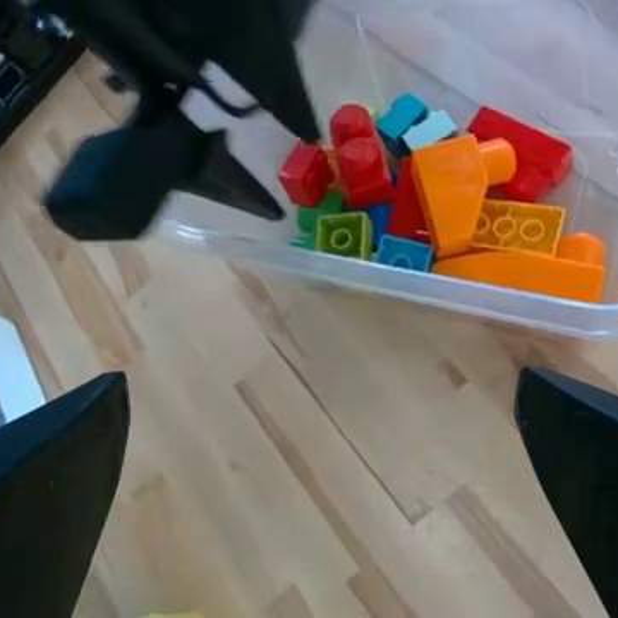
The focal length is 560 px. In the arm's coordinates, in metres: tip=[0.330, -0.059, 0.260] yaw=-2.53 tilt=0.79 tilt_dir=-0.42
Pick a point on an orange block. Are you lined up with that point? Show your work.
Orange block: at (536, 273)
Going straight down, the gripper lands at: (506, 456)
Gap right in the picture ≈ 0.033 m
Gap up in the picture ≈ 0.097 m
Picture right, in the arm's axes = (cos(yaw), sin(yaw)) = (cos(-2.53), sin(-2.53)) = (-0.819, -0.574)
Picture up, in the arm's axes = (-sin(yaw), cos(yaw)) = (0.574, -0.819)
Move = gap right × picture right + gap up × picture up = 0.033 × (-0.819, -0.574) + 0.097 × (0.574, -0.819) = (0.029, -0.098) m
Target = tip + move = (0.330, -0.059) + (0.029, -0.098) = (0.359, -0.157) m
Distance to move = √(0.029² + (-0.098)²) = 0.102 m
Lined up (within 0.02 m)? 0.102 ≥ 0.02, so no
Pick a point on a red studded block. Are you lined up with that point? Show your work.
Red studded block: at (361, 153)
Going straight down, the gripper lands at: (506, 456)
Gap right in the picture ≈ -0.056 m
Gap up in the picture ≈ 0.182 m
Picture right, in the arm's axes = (cos(yaw), sin(yaw)) = (cos(-2.53), sin(-2.53)) = (-0.819, -0.574)
Picture up, in the arm's axes = (-sin(yaw), cos(yaw)) = (0.574, -0.819)
Move = gap right × picture right + gap up × picture up = -0.056 × (-0.819, -0.574) + 0.182 × (0.574, -0.819) = (0.150, -0.117) m
Target = tip + move = (0.330, -0.059) + (0.150, -0.117) = (0.480, -0.176) m
Distance to move = √(0.150² + (-0.117)²) = 0.190 m
Lined up (within 0.02 m)? 0.190 ≥ 0.02, so no
